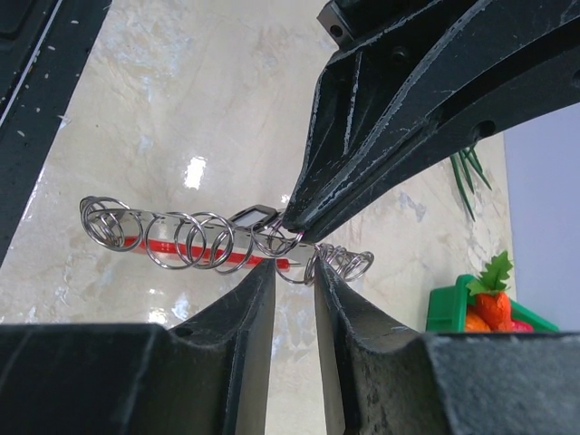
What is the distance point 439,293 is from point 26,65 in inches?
20.66

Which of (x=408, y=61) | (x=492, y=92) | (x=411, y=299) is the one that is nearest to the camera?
(x=492, y=92)

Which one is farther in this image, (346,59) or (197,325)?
(346,59)

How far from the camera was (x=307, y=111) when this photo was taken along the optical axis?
463 millimetres

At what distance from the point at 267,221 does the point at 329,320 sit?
7.6 cm

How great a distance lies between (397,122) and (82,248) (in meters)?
0.282

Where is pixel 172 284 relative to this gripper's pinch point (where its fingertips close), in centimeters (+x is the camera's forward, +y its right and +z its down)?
(17.9, -11.4, 3.9)

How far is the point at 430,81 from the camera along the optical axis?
0.383 feet

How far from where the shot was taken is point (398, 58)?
0.459ft

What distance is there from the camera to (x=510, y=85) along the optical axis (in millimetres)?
116

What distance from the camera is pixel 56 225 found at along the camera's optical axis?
29.2 cm

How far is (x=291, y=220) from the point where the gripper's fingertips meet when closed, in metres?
0.020

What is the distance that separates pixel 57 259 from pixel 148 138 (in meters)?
0.137

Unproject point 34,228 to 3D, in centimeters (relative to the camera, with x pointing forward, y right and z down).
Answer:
(28.4, -21.1, 0.5)

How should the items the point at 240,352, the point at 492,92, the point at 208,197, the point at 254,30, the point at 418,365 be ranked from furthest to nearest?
1. the point at 254,30
2. the point at 208,197
3. the point at 492,92
4. the point at 240,352
5. the point at 418,365

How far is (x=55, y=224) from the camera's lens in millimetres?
292

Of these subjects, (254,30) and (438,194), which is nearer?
(254,30)

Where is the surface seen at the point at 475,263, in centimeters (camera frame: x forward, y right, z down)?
(57.7, 29.0, 6.6)

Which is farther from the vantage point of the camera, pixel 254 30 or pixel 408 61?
pixel 254 30

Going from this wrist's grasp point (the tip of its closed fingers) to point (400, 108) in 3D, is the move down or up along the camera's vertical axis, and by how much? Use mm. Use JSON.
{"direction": "up", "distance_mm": 57}

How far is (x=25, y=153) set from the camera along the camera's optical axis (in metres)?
0.293

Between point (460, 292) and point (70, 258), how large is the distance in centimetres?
42.6

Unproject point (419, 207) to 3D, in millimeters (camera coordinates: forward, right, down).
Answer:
(536, 183, -24)

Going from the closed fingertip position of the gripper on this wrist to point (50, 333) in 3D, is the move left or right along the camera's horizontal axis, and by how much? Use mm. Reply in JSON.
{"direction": "left", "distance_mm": 22}

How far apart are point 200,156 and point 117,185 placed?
87 millimetres

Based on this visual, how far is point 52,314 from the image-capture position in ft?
0.908

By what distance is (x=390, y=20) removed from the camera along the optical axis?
0.139 metres
